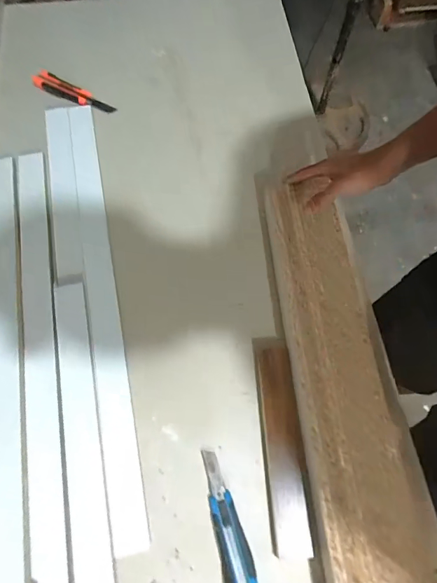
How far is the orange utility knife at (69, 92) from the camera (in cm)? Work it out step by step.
Opposite edges: (34, 75), (110, 113)
Real size across the line of sight ≈ 17.0 cm
Size in the image = √((110 - 34)² + (113 - 75)²) = 85 px
Focal length ≈ 400 px
Distance from the camera = focal length · real size / size in the image = 400 · 17.0 / 85 = 80.0 cm
